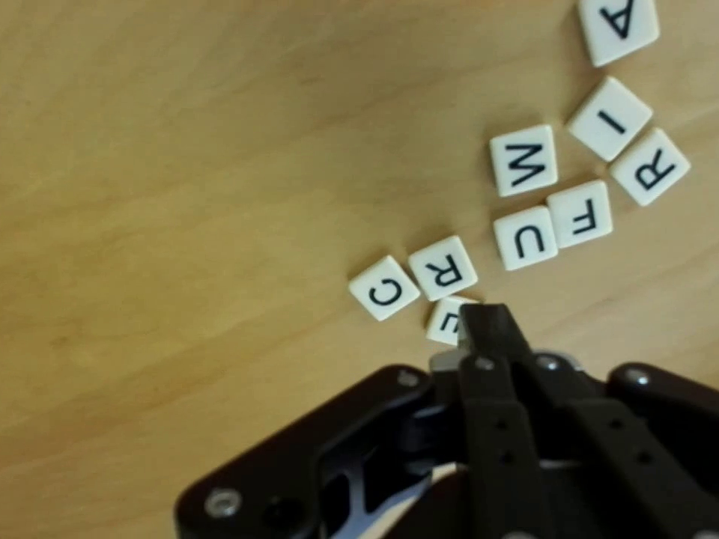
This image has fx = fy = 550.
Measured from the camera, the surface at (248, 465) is 9.4 centimeters away.
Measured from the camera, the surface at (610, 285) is 19.2 centimeters away.
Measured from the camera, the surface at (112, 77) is 15.8 centimeters away.
